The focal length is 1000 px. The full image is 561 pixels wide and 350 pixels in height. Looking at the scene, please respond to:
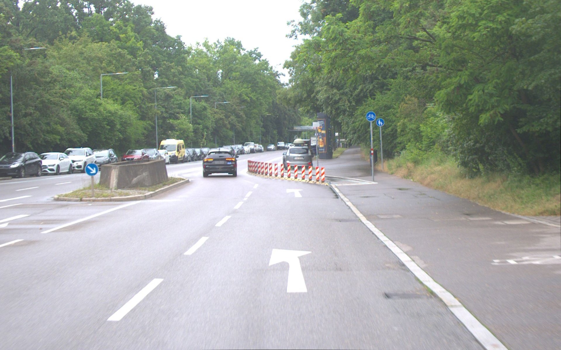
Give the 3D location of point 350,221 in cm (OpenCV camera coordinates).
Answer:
(168, 117, 2345)

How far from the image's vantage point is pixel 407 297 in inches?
425

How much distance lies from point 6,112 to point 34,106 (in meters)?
5.21

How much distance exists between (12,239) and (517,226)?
31.3 feet

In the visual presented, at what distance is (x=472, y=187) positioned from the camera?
30.2 m

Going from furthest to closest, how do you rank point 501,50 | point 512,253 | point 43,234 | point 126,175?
point 126,175 > point 501,50 > point 43,234 > point 512,253

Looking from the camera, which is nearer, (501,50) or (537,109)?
(537,109)

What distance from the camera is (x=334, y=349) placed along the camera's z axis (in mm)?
7979

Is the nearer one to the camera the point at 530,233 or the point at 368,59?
the point at 530,233

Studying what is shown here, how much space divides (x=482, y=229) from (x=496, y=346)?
452 inches

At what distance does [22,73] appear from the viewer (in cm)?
6402

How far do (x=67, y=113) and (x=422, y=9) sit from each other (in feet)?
185

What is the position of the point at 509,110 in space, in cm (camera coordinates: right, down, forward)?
(576, -152, 2494)

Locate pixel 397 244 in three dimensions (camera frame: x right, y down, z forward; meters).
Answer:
(1.98, 1.21, 16.68)

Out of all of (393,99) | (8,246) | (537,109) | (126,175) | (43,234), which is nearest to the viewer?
(8,246)

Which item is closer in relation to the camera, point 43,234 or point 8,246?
point 8,246

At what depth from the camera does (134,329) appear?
29.3 feet

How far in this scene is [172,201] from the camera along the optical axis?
3093 cm

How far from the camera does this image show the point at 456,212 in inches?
941

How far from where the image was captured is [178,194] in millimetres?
34415

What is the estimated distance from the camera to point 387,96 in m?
53.9

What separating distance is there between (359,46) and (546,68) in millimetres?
5631

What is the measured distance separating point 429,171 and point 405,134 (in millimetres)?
13783
